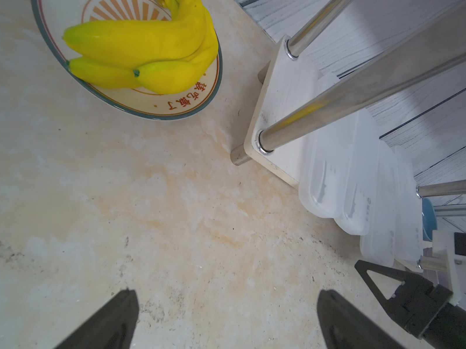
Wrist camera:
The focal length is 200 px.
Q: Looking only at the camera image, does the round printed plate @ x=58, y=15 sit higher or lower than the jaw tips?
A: In the camera image, the round printed plate @ x=58, y=15 appears higher than the jaw tips.
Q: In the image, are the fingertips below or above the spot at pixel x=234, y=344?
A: In the image, the fingertips are above the spot at pixel x=234, y=344.
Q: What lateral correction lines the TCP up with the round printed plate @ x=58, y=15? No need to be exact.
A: About 158 mm left.
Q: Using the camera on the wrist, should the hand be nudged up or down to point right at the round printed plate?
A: Up.
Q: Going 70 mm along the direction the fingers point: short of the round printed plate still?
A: yes
